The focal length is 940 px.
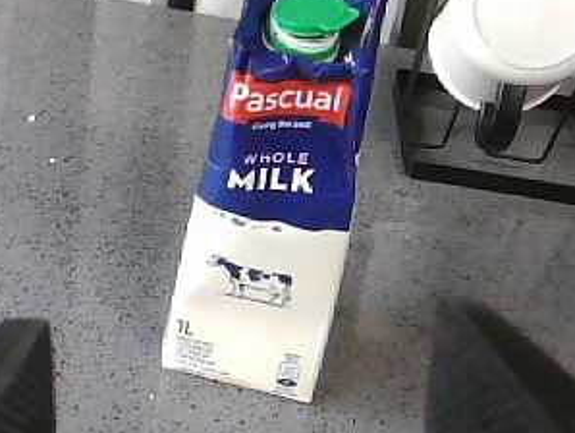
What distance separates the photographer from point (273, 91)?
1.211 feet

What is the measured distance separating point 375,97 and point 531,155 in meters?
0.124

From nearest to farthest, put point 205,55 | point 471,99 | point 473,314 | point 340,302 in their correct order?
1. point 473,314
2. point 340,302
3. point 471,99
4. point 205,55

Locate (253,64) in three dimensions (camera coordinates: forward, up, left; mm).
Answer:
(365, 59, 13)

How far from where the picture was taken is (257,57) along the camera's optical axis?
0.366 m

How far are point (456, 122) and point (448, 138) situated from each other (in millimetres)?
26

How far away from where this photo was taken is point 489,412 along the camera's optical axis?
10.1 cm

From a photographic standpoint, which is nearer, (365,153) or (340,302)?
(340,302)

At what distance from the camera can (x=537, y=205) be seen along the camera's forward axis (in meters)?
0.644

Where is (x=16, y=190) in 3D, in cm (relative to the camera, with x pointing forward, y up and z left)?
(56.0, 1.6, 16.1)

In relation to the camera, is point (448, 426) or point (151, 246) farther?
point (151, 246)

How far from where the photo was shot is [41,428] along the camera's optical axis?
107mm

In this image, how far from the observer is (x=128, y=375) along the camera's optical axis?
0.463 m

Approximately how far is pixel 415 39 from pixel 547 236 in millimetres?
257

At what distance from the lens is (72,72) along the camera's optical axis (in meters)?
0.673

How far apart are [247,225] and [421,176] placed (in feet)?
0.883

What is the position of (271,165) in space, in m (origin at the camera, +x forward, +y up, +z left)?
(0.387, 0.021, 0.007)

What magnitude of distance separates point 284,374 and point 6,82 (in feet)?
1.047

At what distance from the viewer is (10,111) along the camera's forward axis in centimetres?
62.3

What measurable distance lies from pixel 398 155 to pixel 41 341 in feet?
1.862

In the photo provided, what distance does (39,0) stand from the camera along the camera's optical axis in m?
0.751

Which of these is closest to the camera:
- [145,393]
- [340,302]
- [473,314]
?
[473,314]

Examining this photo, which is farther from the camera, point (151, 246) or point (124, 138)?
point (124, 138)
